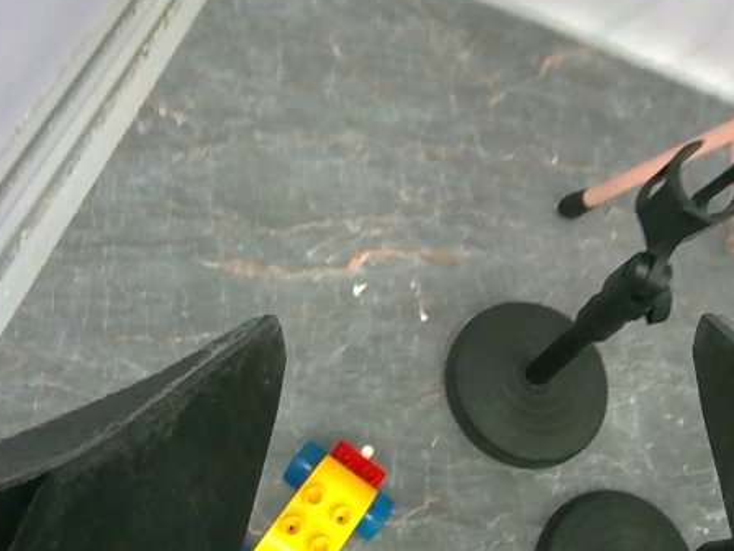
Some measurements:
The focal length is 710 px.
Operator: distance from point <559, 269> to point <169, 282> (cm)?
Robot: 27.1
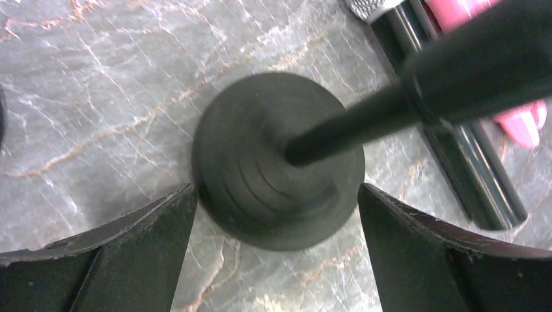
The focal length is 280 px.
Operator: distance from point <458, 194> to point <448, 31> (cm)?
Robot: 20.7
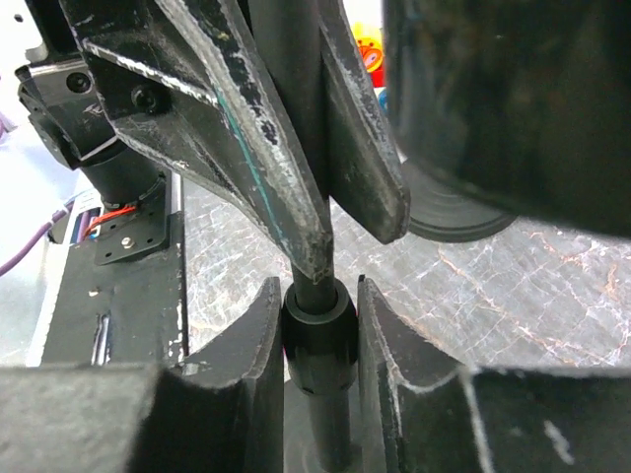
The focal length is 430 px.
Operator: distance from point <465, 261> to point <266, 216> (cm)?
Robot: 25.6
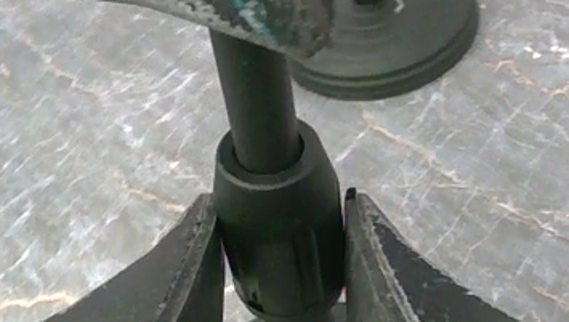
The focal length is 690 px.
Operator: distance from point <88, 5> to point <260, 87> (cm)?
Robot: 38.5
